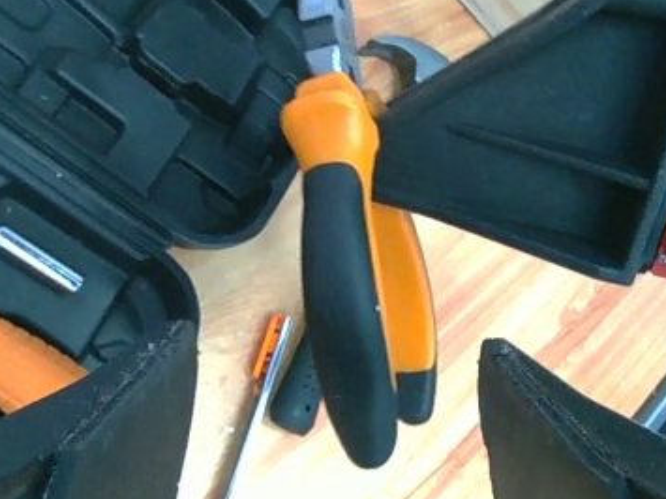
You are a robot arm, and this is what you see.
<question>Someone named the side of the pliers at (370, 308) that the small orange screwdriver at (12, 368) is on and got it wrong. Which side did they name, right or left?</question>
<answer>Right.</answer>
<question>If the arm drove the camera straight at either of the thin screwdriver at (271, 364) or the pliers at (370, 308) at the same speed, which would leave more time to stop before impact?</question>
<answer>The thin screwdriver.</answer>
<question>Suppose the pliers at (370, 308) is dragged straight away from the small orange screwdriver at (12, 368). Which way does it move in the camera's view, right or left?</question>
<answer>Right.</answer>
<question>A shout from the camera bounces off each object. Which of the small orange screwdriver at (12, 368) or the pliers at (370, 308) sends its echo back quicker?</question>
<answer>The pliers.</answer>
